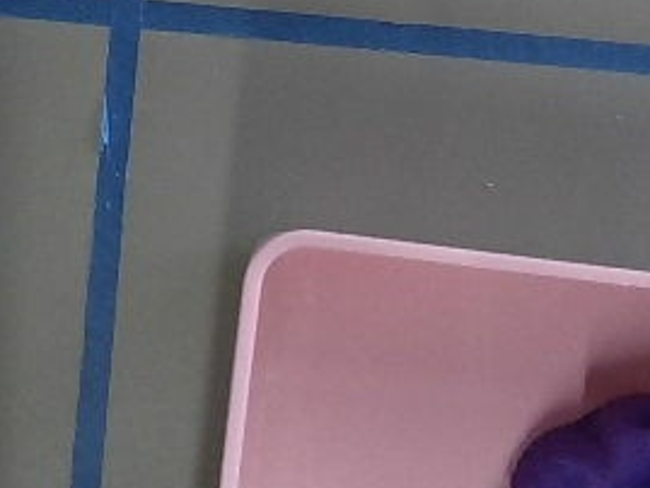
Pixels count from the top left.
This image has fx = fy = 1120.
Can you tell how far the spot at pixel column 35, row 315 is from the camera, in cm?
36.8
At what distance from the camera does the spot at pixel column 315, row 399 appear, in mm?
381
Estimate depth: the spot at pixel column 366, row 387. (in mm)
383
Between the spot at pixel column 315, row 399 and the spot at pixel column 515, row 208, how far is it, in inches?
3.7
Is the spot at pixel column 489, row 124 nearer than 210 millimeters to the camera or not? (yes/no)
No.
